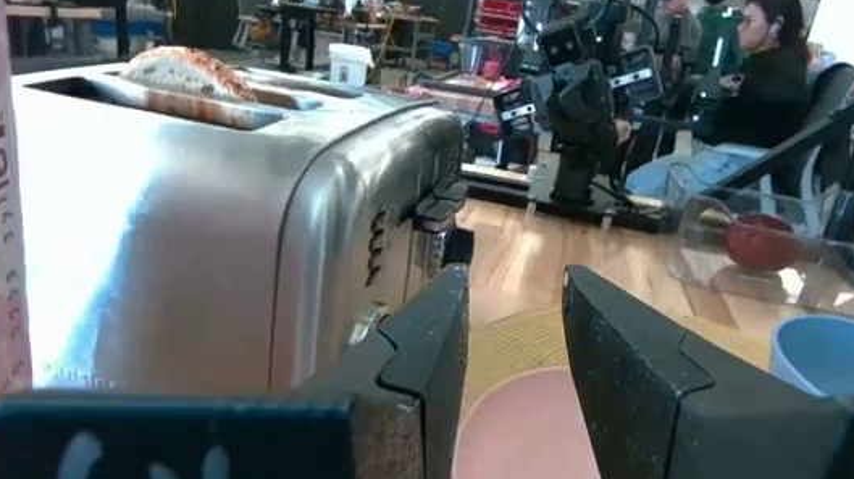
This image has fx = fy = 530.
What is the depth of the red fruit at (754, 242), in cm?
62.3
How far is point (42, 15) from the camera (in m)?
3.557
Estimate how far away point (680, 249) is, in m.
0.648
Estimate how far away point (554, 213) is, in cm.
77.0
